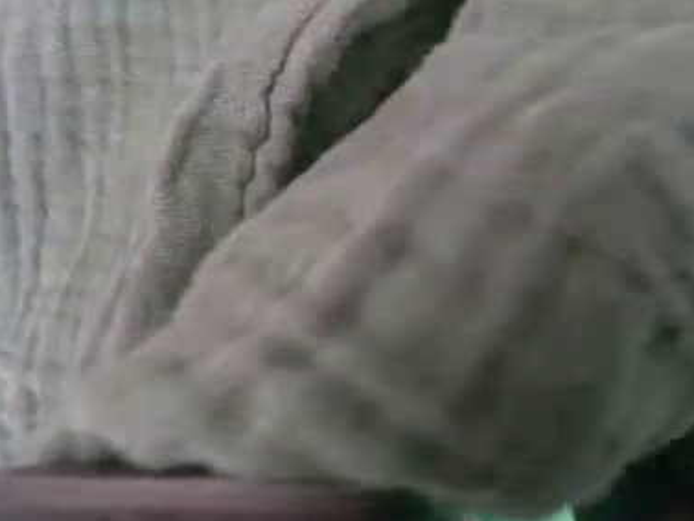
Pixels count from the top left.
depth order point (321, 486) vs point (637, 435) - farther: Point (637, 435).
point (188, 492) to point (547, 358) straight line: 3.4 cm.
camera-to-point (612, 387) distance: 5.8 cm.
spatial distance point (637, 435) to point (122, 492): 5.0 cm.
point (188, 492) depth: 3.7 cm.
